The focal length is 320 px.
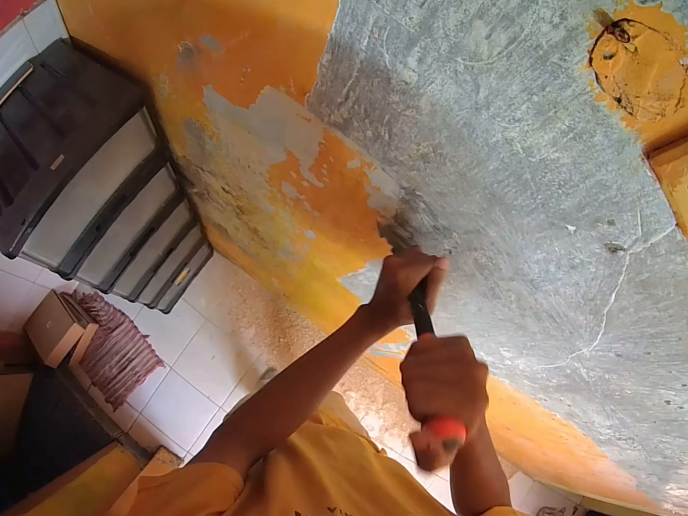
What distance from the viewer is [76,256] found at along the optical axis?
1.731ft

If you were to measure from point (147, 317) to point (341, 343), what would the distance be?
1.319 m

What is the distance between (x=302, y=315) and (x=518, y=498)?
83.92 inches

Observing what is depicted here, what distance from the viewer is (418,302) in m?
0.335

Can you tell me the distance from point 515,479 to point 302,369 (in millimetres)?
2167

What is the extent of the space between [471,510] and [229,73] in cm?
66.1

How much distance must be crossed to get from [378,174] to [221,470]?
1.222 ft

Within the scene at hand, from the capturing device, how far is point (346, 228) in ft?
1.814

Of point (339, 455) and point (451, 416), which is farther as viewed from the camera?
point (339, 455)

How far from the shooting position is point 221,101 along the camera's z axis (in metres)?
0.426

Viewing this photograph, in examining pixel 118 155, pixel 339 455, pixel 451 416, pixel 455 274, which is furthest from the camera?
pixel 118 155

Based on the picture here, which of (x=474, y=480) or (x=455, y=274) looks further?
(x=455, y=274)

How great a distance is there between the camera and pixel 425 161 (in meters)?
0.314

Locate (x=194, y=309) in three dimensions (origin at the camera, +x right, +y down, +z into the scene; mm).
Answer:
(-711, 235, 1400)

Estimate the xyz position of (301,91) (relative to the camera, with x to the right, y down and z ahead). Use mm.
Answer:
(-47, -192, 332)

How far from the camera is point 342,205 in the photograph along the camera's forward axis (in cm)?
49.9

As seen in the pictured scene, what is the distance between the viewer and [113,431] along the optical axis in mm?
1074

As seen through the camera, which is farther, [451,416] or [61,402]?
[61,402]

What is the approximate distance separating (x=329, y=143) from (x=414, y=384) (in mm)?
298

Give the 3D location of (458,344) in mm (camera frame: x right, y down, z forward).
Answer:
(95, 70, 246)

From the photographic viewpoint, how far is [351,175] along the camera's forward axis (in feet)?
1.357

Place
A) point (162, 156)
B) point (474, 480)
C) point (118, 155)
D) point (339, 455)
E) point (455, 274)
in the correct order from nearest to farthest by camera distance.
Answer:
point (474, 480) < point (339, 455) < point (455, 274) < point (118, 155) < point (162, 156)

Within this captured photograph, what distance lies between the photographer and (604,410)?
430 millimetres
